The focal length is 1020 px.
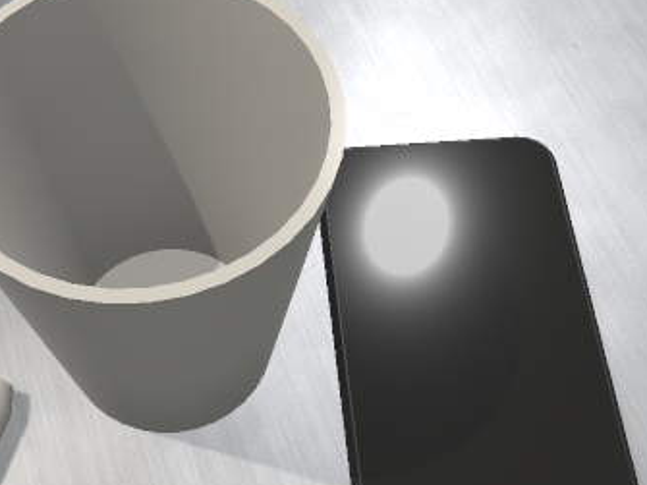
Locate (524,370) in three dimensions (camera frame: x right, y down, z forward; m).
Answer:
(0.053, 0.034, 0.276)

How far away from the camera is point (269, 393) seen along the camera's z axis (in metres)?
0.276

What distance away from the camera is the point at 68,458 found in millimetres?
263

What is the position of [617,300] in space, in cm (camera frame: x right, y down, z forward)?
(8.2, 1.7, 29.8)

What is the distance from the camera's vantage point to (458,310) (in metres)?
0.284

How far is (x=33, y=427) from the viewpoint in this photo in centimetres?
26.6

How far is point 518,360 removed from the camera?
277 mm

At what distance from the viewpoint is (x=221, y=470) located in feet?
0.866

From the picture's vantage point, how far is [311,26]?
1.133ft

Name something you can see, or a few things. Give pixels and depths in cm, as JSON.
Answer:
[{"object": "phone", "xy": [481, 410], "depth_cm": 26.9}, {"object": "cup", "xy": [141, 176], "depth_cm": 26.8}]

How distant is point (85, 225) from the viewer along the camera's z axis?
0.881ft
